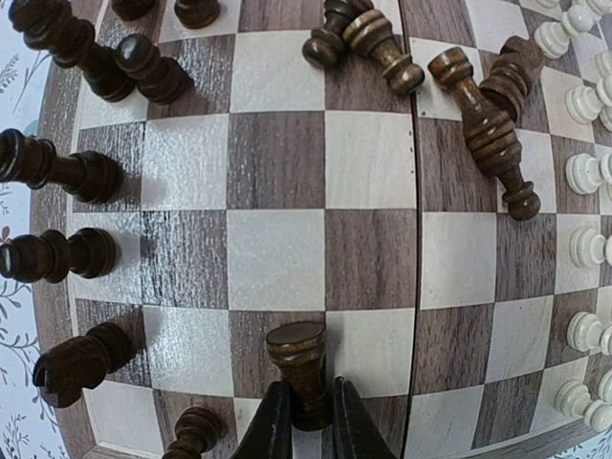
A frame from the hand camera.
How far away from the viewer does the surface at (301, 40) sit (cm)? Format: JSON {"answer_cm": 9.7}
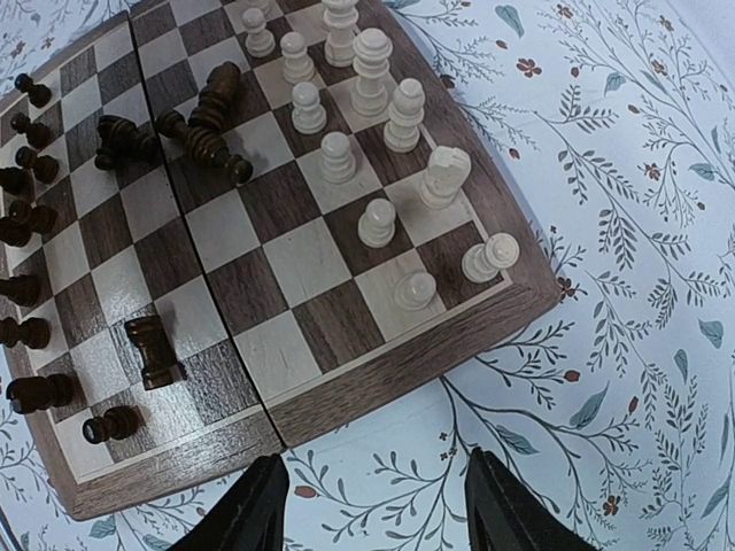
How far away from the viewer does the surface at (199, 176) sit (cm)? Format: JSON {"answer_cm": 17.0}
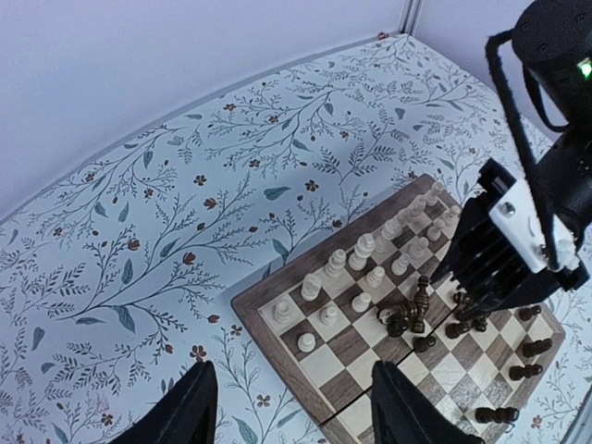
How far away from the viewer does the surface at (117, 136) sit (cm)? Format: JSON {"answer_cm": 44.3}
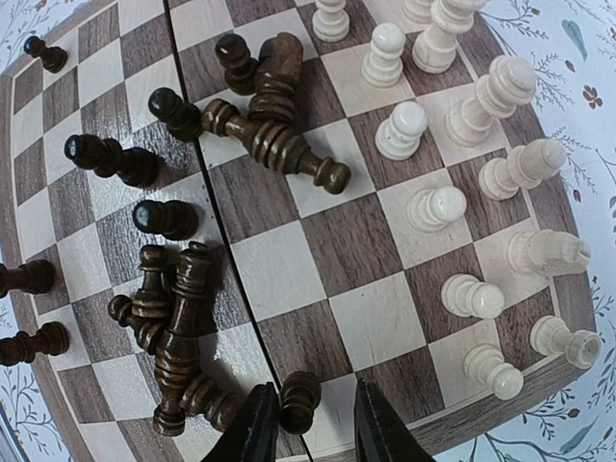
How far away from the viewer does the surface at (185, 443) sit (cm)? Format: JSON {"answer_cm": 11.8}
